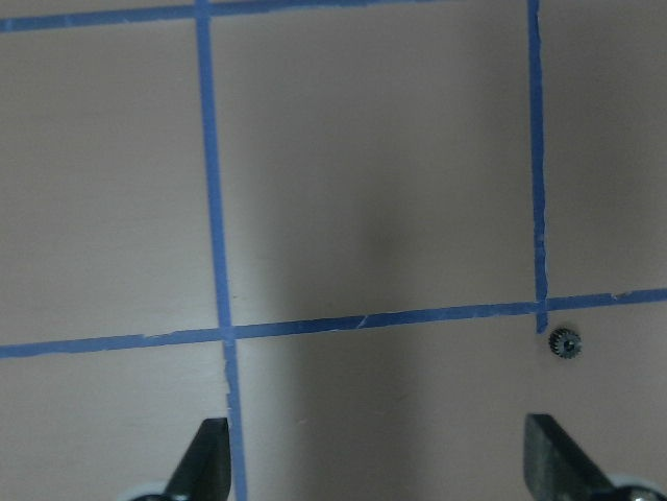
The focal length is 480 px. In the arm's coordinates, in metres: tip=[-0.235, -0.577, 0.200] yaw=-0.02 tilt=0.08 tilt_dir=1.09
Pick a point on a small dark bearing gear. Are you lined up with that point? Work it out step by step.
Small dark bearing gear: at (564, 339)
Where the gripper would land: (345, 315)
Error right in the picture ≈ 0.170 m
Error up in the picture ≈ -0.024 m
Picture right, in the arm's axes = (cos(yaw), sin(yaw)) = (cos(-0.02), sin(-0.02)) = (1.000, -0.020)
Picture up, in the arm's axes = (-sin(yaw), cos(yaw)) = (0.020, 1.000)
Move = error right × picture right + error up × picture up = 0.170 × (1.000, -0.020) + (-0.024) × (0.020, 1.000) = (0.170, -0.027) m
Goal = tip + move = (-0.235, -0.577) + (0.170, -0.027) = (-0.065, -0.604) m
Length of the move = √(0.170² + (-0.027)²) = 0.172 m
Lined up (within 0.02 m)? 0.172 ≥ 0.02, so no
